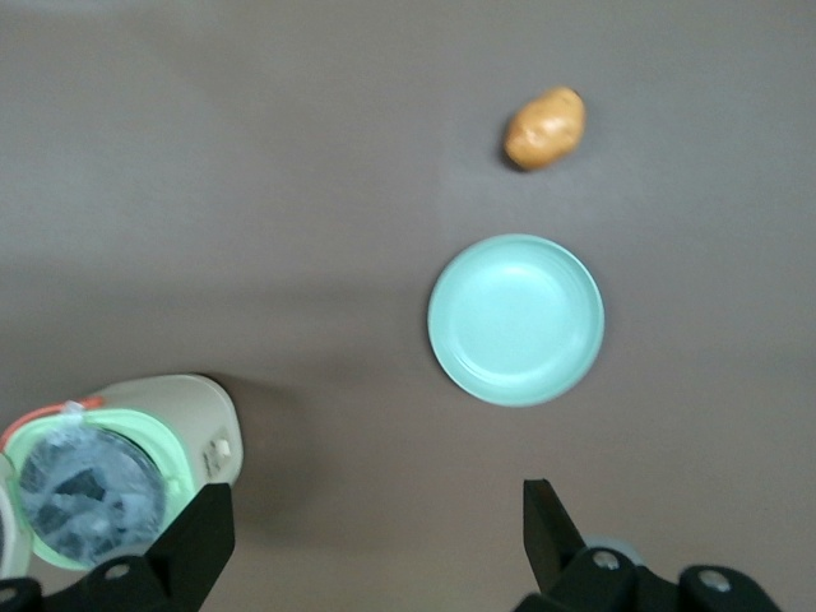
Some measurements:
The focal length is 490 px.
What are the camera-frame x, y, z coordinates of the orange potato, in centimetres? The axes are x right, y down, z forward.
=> 13.4, -18.2, 50.1
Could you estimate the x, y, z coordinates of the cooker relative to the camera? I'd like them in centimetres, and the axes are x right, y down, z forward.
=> -26.7, 14.7, 44.6
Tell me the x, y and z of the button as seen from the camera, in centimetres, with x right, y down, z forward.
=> -21.5, 15.7, 54.2
